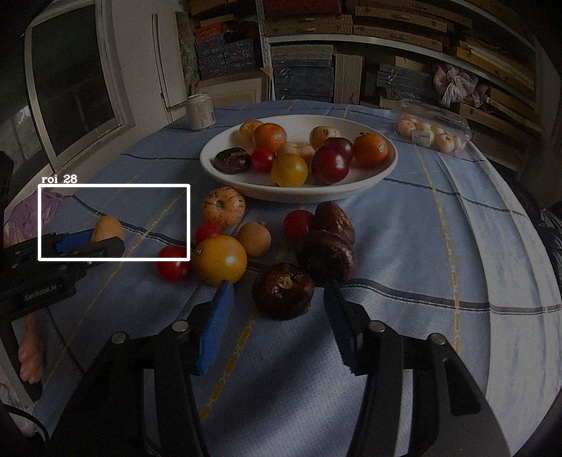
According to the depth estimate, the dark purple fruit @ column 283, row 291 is 13.1 centimetres from the camera.
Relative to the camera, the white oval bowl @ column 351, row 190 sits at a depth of 17.6 centimetres.
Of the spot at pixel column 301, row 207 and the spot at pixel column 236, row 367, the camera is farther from the spot at pixel column 301, row 207.
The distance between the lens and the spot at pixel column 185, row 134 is 46.0 centimetres.
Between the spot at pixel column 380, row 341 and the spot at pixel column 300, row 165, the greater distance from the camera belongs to the spot at pixel column 300, row 165.
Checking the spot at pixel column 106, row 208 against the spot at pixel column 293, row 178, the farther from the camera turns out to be the spot at pixel column 106, row 208.
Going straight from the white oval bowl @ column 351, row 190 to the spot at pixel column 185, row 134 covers 45.4 centimetres.
